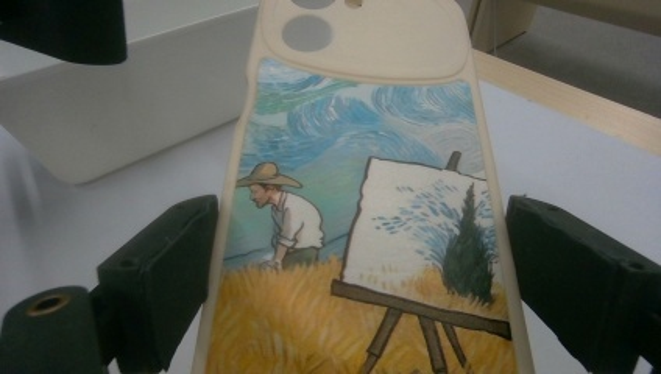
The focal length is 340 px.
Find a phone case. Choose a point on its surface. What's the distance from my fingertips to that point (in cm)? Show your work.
Where the fingertips would meet: at (356, 206), depth ≈ 11.2 cm
Phone case: at (364, 281), depth ≈ 7.2 cm
Ahead = object depth - fingertip depth = 7.2 - 11.2 = -4.0 cm
Right of the fingertips ≈ -0.2 cm
Down from the fingertips ≈ 1.3 cm
Distance = √(ahead² + right² + down²) = √((-4.0)² + (-0.2)² + 1.3²) = 4.2 cm
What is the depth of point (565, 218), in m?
0.075
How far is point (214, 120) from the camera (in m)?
0.299
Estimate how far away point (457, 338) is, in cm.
6.7
